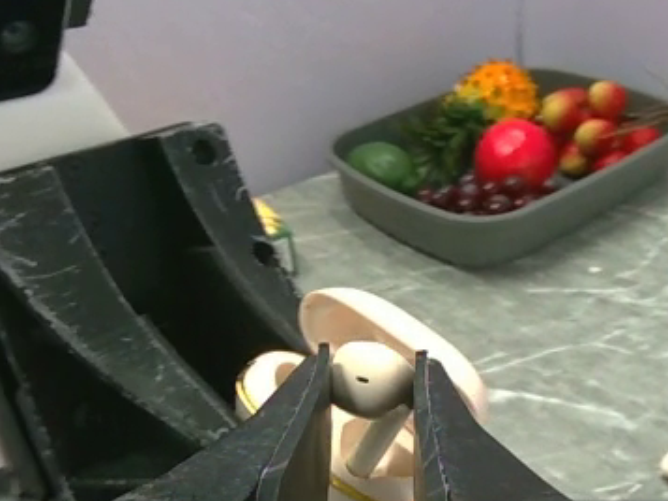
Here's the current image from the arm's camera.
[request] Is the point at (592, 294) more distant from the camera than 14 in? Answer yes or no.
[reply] Yes.
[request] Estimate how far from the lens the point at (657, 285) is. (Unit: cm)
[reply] 60 cm.
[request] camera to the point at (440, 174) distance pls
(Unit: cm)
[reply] 73 cm.
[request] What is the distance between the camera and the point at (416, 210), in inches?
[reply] 25 in.
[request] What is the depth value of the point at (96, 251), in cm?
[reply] 18 cm.
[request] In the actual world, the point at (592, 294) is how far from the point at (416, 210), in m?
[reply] 0.16 m.
